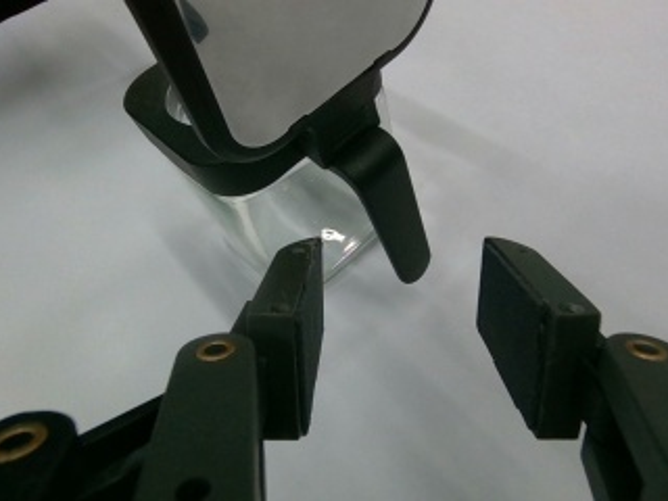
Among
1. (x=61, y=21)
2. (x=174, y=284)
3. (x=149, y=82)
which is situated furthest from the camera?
(x=61, y=21)

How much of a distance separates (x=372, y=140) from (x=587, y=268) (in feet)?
0.336

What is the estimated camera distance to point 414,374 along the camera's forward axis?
162 mm

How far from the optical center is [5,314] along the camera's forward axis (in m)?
0.231

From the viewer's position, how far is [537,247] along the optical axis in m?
0.178

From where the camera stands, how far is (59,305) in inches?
8.86

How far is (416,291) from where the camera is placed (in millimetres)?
181

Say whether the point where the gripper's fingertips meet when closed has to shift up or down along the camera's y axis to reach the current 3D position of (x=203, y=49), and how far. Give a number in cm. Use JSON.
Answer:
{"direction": "up", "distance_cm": 4.0}

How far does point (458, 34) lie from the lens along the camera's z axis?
27.4cm

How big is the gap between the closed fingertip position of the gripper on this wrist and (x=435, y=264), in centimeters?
7.9

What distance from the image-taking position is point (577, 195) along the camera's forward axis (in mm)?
187

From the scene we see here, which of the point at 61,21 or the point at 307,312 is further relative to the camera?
the point at 61,21

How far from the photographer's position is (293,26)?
87 millimetres

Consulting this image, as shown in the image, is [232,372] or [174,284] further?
[174,284]

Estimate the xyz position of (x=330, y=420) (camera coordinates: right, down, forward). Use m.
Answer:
(-0.001, 0.060, 0.161)

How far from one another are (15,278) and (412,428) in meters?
0.215

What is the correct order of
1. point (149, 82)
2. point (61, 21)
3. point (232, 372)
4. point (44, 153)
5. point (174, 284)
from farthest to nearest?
1. point (61, 21)
2. point (44, 153)
3. point (174, 284)
4. point (149, 82)
5. point (232, 372)

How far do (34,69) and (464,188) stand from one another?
1.200 ft

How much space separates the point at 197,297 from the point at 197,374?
0.150 m

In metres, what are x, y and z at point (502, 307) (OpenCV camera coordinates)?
(0.034, 0.011, 0.088)

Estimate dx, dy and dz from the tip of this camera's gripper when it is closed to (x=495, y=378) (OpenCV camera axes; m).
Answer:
(0.039, 0.038, 0.042)

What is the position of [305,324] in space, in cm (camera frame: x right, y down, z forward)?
(-0.5, 1.2, 7.6)

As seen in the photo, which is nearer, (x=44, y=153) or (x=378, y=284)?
(x=378, y=284)

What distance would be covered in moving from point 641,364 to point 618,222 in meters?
0.136

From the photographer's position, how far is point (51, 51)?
0.393 m

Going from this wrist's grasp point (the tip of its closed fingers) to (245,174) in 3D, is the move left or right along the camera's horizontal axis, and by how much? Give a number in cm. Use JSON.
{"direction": "left", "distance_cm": 4.2}

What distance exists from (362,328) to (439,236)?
5.2 centimetres
